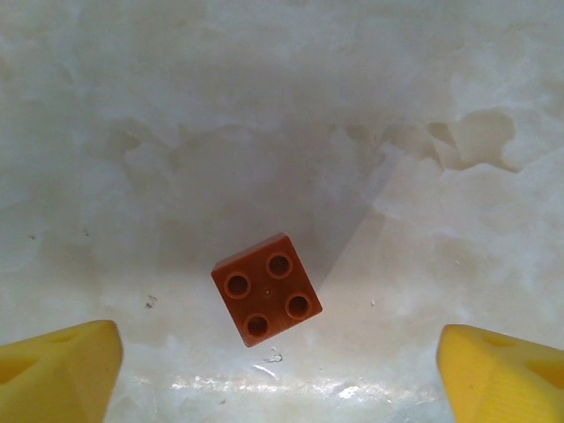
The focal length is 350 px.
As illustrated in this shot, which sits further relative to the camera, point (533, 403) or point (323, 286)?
point (323, 286)

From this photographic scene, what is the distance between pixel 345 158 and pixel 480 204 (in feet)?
0.211

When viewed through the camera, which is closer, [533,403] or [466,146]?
[533,403]

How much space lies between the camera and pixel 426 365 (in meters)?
0.152

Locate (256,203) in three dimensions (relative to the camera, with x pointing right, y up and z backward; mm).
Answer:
(-8, 5, -145)

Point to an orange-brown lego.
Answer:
(266, 289)

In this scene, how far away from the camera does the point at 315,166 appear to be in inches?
5.77

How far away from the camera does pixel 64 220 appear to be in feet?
0.457

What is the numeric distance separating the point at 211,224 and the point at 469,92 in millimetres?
126

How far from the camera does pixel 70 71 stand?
138 mm

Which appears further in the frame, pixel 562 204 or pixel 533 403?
pixel 562 204

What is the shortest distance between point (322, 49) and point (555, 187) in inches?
4.78

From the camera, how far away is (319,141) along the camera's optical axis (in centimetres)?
14.6

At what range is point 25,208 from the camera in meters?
0.138

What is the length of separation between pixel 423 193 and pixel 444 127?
0.099 ft

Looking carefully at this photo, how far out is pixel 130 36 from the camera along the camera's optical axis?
0.457 feet

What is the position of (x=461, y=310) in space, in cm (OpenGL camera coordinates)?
(8.2, -4.3, -15.3)

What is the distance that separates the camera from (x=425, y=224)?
0.151m
